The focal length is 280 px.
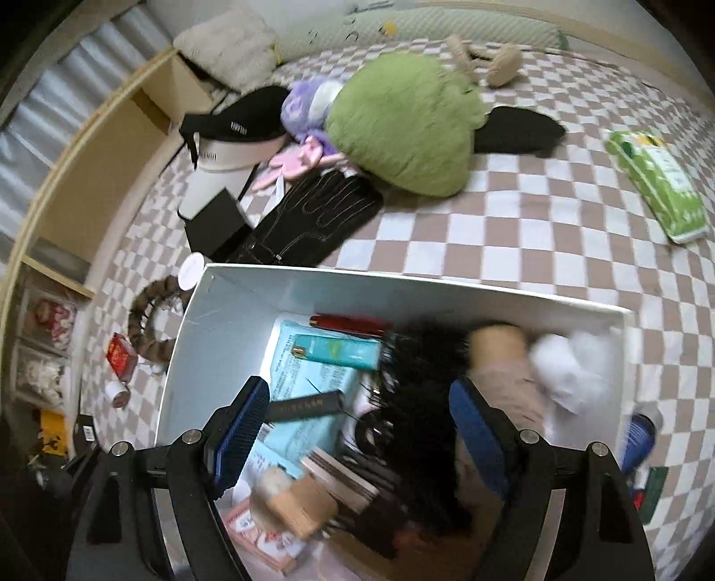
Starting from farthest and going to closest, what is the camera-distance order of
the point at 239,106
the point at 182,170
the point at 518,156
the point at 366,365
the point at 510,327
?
1. the point at 182,170
2. the point at 239,106
3. the point at 518,156
4. the point at 366,365
5. the point at 510,327

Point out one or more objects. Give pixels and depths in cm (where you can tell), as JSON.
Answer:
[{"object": "green tissue pack", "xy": [657, 183]}, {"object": "checkered bedspread", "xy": [514, 233], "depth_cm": 25.0}]

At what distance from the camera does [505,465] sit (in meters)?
0.061

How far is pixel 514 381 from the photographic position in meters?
0.138

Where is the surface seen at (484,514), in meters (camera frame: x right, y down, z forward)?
(0.072, 0.121, 0.115)

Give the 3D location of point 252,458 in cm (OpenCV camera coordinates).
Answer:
(-11.1, 15.5, 23.8)

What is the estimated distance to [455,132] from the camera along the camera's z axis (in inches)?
8.70

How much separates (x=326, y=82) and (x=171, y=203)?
1.348 feet

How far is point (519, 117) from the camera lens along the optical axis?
27.0 cm

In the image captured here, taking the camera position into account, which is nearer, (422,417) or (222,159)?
(422,417)

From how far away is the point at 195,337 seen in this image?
0.681 ft

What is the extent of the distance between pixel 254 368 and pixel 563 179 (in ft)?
1.415

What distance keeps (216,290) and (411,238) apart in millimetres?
204

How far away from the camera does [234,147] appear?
353 mm

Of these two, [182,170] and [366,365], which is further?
[182,170]

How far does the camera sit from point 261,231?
33.0cm

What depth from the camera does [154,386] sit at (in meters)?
0.330

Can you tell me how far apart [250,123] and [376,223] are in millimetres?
295
